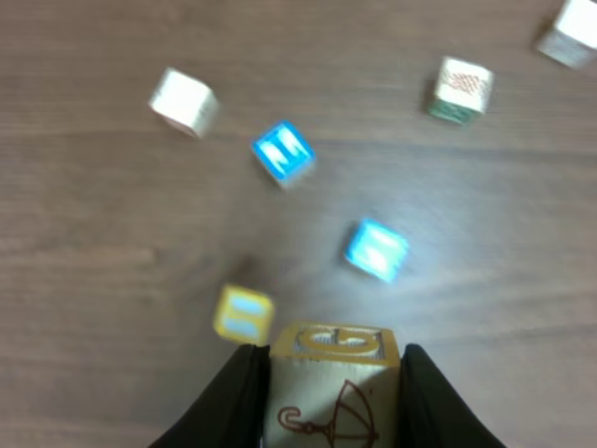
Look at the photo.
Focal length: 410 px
Operator: 5 centimeters wide hole, the yellow cube at pixel column 245, row 310 pass or not
Robot: yes
Operator: 10 centimeters wide hole, the whitish printed cube at pixel column 184, row 101 pass or not
Robot: yes
